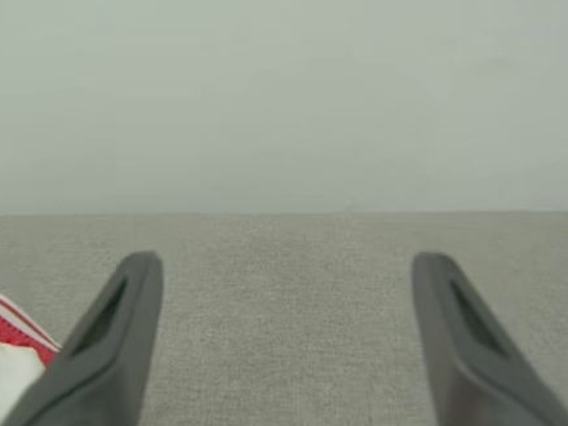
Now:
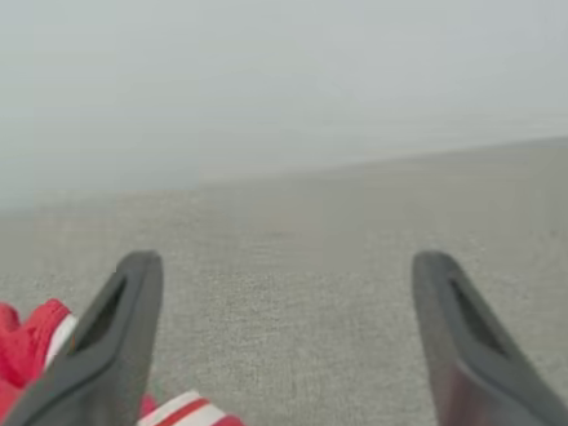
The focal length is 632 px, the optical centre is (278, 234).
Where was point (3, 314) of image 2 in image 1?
hidden
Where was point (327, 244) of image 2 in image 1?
[400, 288]
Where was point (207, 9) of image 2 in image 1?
[296, 48]
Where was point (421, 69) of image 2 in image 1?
[493, 128]
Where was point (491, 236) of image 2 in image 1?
[560, 301]
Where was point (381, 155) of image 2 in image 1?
[443, 205]
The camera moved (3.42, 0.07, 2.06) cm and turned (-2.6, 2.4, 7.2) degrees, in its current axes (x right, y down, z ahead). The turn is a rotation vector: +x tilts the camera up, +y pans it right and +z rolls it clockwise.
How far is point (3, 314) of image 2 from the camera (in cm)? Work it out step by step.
Same point in image 1: hidden, so can't triangulate
Depth ≈ 32.2 cm
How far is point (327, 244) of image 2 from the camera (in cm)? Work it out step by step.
Same point in image 1: (400, 288)
Lens distortion: small
Corrected for the turn = (400, 288) rotated by (2.6, -2.4, -7.2) degrees = (377, 245)
Parallax in x = 377 - 327 = 50 px
Pixels from centre = 377 - 278 = 99 px
Depth = (focal length · move right - pixels from centre · move ahead) / parallax = (632 · 3.42 - 99 · 2.06) / 50 = (2161.44 - 203.94) / 50 = 1957.5 / 50 = 39.1 cm
